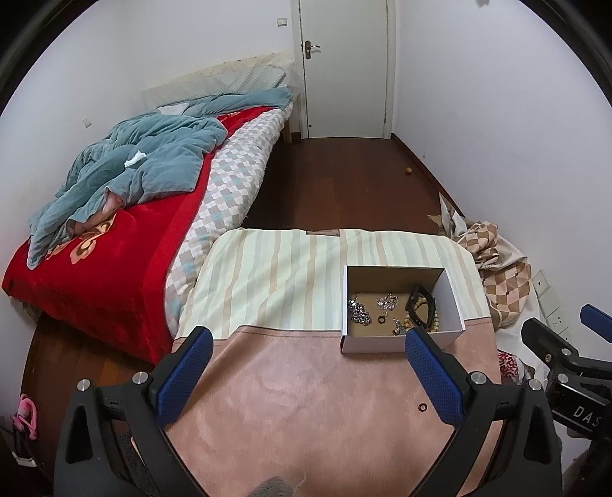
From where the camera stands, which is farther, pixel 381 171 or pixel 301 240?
pixel 381 171

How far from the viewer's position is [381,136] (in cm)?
212.7

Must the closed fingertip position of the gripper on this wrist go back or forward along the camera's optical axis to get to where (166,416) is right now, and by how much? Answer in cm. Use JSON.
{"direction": "back", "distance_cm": 7.3}

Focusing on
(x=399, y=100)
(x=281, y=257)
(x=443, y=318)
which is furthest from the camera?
(x=399, y=100)

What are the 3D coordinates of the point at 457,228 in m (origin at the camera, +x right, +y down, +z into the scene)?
(0.643, -0.132, 0.857)

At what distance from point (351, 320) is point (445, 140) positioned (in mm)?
1430

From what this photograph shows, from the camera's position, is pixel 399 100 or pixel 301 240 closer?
pixel 301 240

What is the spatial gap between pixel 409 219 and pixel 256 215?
0.887 m

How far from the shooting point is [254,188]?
72.6cm

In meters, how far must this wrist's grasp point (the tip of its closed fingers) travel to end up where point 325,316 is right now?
0.260

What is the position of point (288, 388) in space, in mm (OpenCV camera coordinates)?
(-29, 188, 303)

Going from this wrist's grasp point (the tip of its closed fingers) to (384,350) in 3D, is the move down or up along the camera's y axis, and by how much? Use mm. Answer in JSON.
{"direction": "down", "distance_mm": 100}

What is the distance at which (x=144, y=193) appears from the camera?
0.591 m

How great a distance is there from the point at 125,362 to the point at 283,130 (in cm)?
219.1

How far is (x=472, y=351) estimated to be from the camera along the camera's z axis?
1.013ft

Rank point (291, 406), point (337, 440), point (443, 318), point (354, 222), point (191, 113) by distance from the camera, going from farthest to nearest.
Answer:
point (191, 113)
point (354, 222)
point (443, 318)
point (291, 406)
point (337, 440)

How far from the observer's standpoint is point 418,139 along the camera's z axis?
1571 mm

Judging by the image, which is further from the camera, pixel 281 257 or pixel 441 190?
pixel 441 190

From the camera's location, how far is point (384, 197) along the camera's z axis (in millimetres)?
1391

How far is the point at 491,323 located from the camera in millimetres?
337

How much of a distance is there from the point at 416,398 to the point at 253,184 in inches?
28.47

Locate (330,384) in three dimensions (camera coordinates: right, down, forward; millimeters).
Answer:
(32, 181, 305)

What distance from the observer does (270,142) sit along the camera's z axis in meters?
1.068

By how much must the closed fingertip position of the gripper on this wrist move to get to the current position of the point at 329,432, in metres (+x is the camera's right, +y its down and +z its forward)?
(0.029, 0.201, 0.126)

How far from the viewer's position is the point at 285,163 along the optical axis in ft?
5.817

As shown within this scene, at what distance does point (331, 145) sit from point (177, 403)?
88.70 inches

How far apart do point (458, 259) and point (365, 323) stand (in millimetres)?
264
